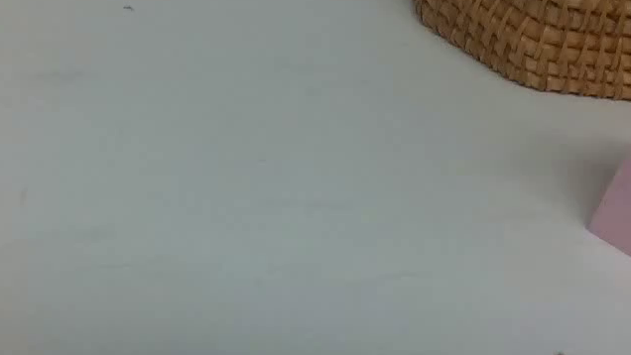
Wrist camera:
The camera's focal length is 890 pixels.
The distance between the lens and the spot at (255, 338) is 9.9 in.
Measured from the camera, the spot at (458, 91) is 13.7 in away.
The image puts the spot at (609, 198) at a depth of 11.5 in.
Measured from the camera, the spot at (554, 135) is 13.3 in away.
